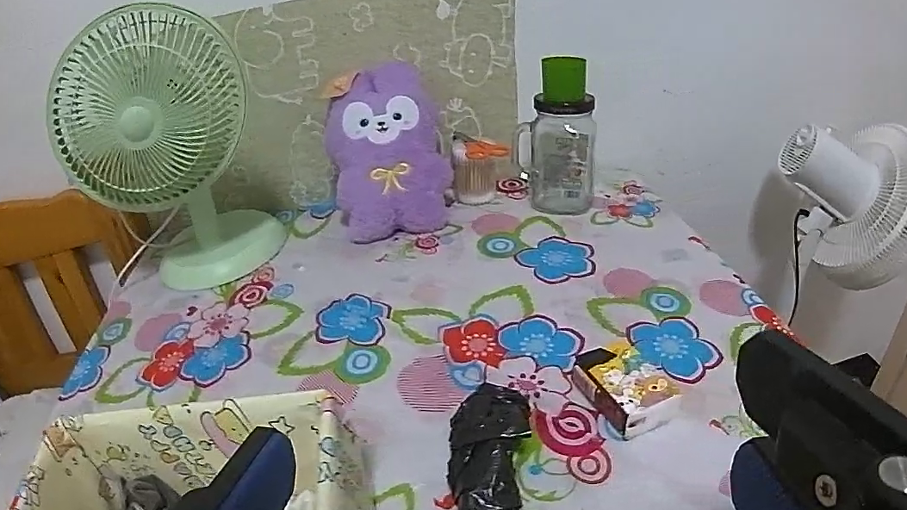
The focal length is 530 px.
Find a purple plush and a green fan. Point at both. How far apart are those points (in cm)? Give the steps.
Purple plush: pixel (382, 128), depth ≈ 58.3 cm
Green fan: pixel (147, 90), depth ≈ 37.8 cm
Gap across the image ≈ 18.2 cm
Depth gap = 58.3 - 37.8 = 20.5 cm
Straight-line distance = √(gap across the image² + depth gap²) = √(18.2² + 20.5²) = 27.4 cm
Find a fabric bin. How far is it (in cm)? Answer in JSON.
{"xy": [152, 439], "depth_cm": 24.7}
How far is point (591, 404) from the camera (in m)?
0.383
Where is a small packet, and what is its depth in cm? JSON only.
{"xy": [635, 396], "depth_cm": 35.5}
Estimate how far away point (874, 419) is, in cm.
6.2
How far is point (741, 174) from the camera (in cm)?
84.5
